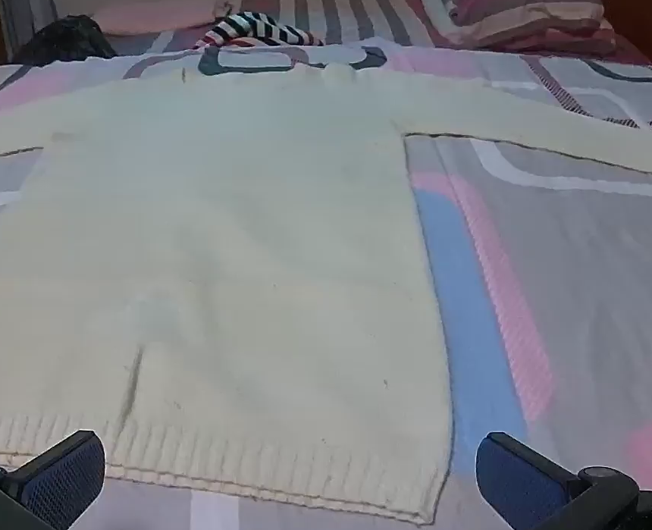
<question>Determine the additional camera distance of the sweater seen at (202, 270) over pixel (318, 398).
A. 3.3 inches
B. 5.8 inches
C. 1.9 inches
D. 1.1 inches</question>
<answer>A.</answer>
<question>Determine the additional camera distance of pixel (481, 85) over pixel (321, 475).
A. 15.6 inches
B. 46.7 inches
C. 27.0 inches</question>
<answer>A.</answer>
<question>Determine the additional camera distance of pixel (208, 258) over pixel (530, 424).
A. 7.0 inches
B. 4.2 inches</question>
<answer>B.</answer>
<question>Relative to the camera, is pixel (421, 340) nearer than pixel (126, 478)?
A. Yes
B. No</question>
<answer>B.</answer>
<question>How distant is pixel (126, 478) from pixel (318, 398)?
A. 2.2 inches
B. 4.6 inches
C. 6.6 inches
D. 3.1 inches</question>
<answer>B.</answer>
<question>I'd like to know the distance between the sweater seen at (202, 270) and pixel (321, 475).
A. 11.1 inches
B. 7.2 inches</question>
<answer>B.</answer>
